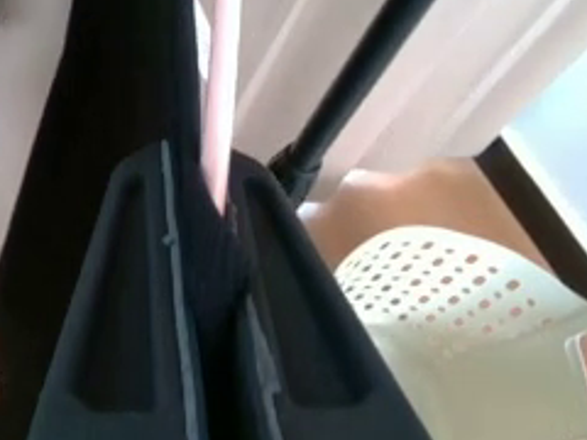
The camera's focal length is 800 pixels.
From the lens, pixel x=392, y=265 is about 1.24 m away.
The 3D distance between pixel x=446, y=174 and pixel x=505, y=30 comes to 0.48 m.
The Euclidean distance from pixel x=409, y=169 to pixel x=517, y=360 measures 0.48 m.
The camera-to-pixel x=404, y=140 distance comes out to 1.48 m.
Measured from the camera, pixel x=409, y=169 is 1.62 m away.
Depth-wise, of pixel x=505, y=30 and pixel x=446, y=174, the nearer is pixel x=505, y=30.
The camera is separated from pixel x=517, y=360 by 1.26 m.
